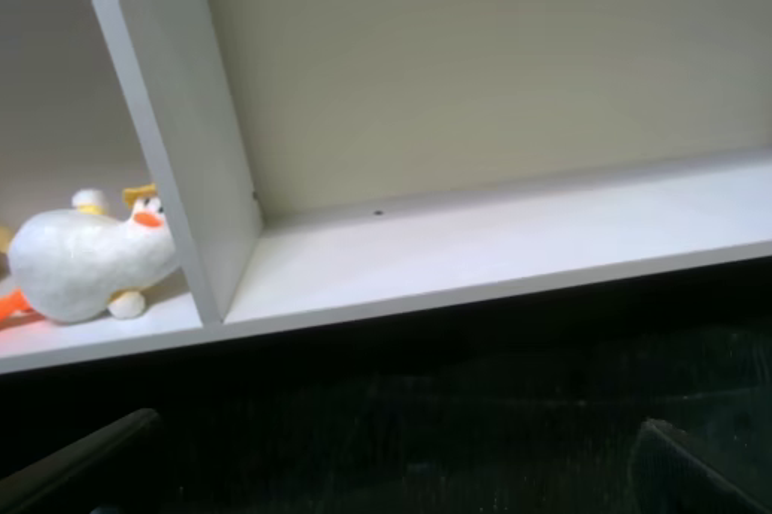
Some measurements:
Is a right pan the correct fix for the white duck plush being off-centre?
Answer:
No
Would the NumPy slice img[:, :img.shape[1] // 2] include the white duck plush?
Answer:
Yes
